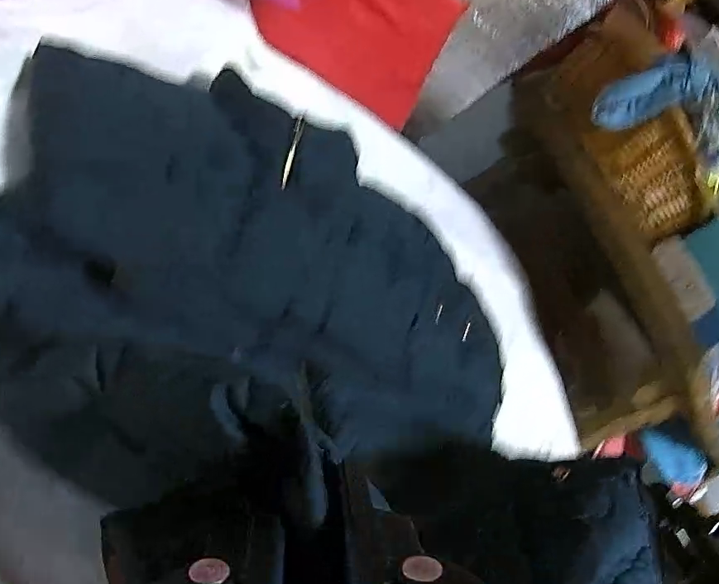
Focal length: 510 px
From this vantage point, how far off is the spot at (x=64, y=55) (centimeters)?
30.7
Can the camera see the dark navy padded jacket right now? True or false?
True.
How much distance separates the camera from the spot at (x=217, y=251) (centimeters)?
32.3
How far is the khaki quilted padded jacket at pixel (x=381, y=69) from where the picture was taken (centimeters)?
Not in the image.
